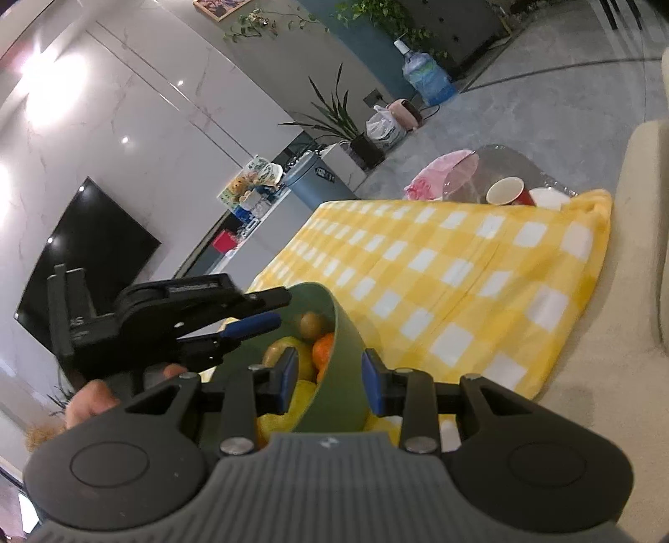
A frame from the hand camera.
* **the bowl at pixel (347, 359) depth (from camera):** 8.4 in
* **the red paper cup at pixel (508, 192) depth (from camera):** 19.3 in
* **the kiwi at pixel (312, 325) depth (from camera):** 12.4 in
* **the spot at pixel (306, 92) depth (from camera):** 77.0 in
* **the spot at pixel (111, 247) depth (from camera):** 64.1 in
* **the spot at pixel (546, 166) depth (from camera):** 32.3 in
